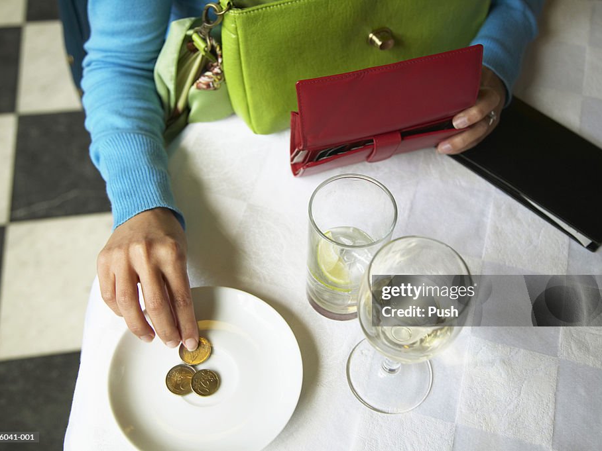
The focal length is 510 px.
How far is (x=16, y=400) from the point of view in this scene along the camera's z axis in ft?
3.81

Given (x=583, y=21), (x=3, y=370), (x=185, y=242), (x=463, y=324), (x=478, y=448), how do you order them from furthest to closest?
1. (x=3, y=370)
2. (x=583, y=21)
3. (x=185, y=242)
4. (x=478, y=448)
5. (x=463, y=324)

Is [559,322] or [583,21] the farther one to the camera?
[583,21]

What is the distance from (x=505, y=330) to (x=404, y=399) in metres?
0.14

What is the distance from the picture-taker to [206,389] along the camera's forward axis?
515 millimetres

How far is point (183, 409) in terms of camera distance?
0.51 metres

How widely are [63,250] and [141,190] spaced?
0.84m

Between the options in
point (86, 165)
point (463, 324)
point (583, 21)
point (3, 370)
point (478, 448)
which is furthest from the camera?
point (86, 165)

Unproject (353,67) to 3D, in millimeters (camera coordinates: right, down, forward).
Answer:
(68, -207, 667)

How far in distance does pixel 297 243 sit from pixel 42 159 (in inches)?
44.6

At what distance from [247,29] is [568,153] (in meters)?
0.44

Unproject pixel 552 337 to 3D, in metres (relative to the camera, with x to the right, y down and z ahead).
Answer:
(0.28, 0.12, 0.56)

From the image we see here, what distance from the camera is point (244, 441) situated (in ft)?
1.62

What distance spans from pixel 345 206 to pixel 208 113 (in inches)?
10.3

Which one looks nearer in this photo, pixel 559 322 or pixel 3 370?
pixel 559 322

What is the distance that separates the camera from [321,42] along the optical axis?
2.02ft

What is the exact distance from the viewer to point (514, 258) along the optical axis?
0.61m

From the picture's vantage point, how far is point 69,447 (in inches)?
20.0

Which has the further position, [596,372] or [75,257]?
[75,257]

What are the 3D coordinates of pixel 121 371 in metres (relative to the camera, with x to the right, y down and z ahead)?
(-0.18, 0.15, 0.53)

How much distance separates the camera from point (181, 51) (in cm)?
66

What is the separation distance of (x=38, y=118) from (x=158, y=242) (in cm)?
118

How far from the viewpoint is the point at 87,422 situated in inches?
20.0
